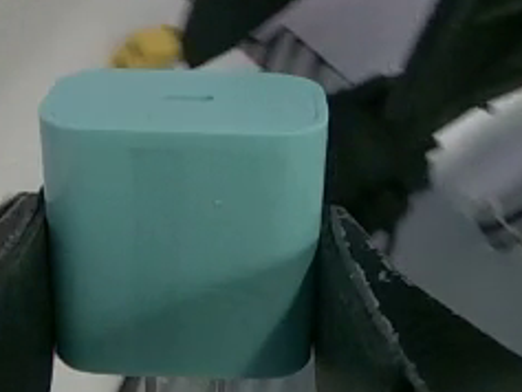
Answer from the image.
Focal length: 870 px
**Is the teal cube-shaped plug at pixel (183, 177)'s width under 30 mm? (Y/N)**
N

